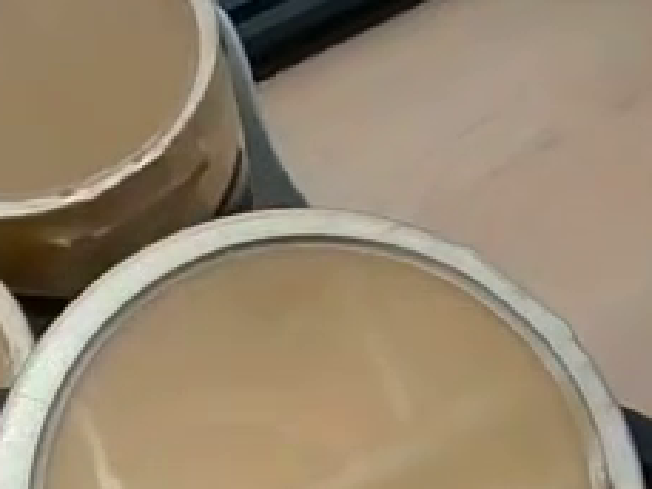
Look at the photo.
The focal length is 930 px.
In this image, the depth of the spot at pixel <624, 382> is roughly 22.8 centimetres.
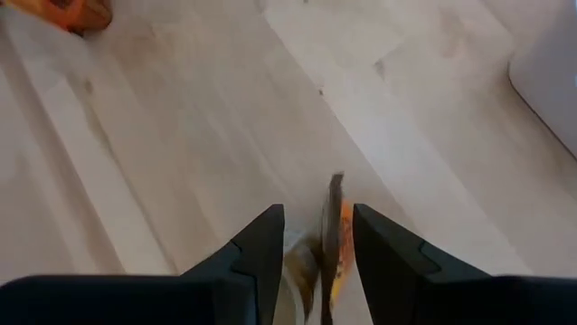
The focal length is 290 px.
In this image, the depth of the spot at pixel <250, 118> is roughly 25.3 centimetres.
